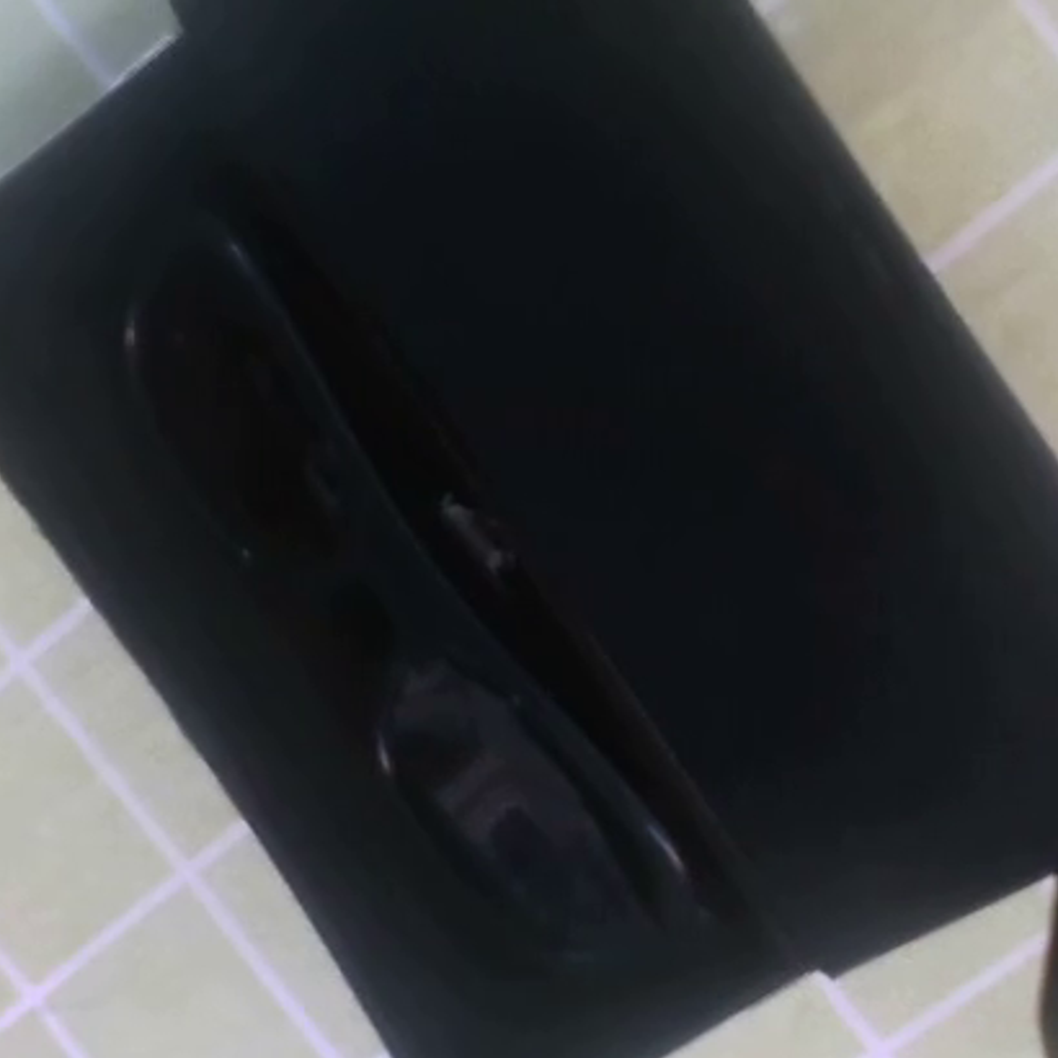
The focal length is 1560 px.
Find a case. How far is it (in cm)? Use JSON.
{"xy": [793, 512], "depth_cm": 21.1}
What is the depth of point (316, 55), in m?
0.219
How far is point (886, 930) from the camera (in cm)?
22.2
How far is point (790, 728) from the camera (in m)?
0.220
